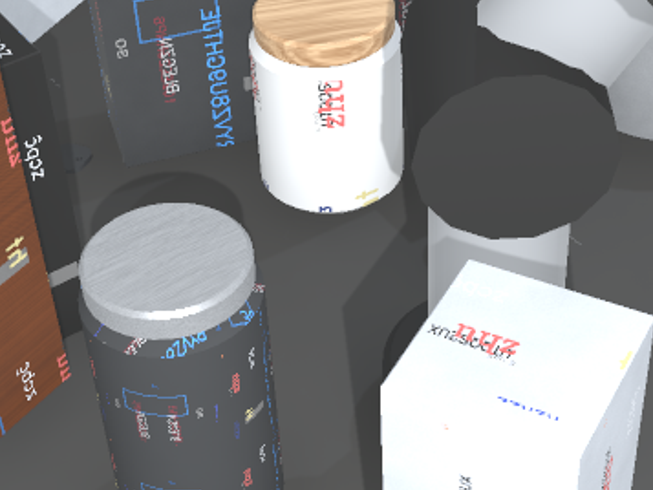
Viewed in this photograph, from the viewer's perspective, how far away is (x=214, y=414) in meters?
0.613

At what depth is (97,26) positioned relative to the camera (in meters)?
0.858

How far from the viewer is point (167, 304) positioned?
580 millimetres

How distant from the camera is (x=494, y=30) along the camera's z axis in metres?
0.580

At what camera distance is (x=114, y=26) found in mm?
835
